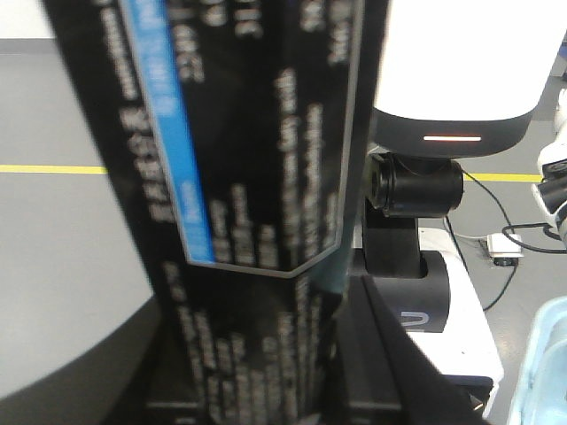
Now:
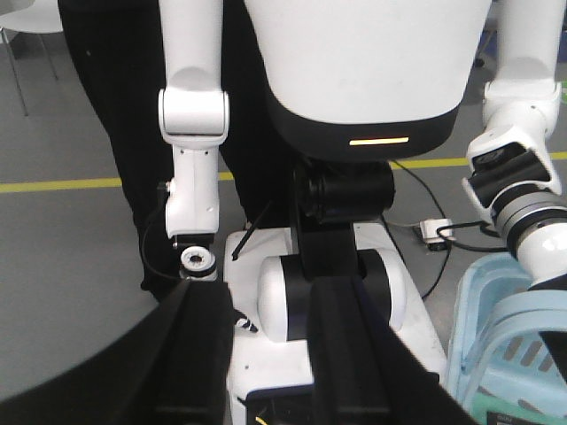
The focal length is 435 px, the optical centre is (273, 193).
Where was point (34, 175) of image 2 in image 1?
hidden
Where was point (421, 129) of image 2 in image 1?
[493, 130]
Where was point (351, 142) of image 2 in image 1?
[425, 138]
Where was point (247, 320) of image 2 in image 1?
hidden
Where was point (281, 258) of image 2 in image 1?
hidden
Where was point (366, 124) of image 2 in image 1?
[440, 122]
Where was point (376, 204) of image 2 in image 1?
[443, 201]
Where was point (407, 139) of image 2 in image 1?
[479, 138]
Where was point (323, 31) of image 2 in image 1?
[408, 34]
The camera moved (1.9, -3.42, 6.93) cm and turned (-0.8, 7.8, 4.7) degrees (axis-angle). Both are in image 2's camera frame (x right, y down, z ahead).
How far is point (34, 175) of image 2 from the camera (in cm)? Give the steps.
Match in image 1: hidden, so can't triangulate
Estimated depth ≈ 186.7 cm
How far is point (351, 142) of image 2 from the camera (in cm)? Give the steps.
Match in image 1: (425, 138)
Lens distortion: small
With the camera's turn undone = (425, 138) rotated by (0.8, -7.8, -4.7) degrees = (356, 124)
Disparity in y = 124 − 142 = -18 px
Pixels from centre = 124 − 193 = -69 px
Depth = (focal length × move down − pixels from centre × move ahead) / disparity = (435 × (-3.42) − (-69) × 6.93) / (-18) = (-1487.7 − (-478.17)) / (-18) = -1009.53 / (-18) = 56.1 cm
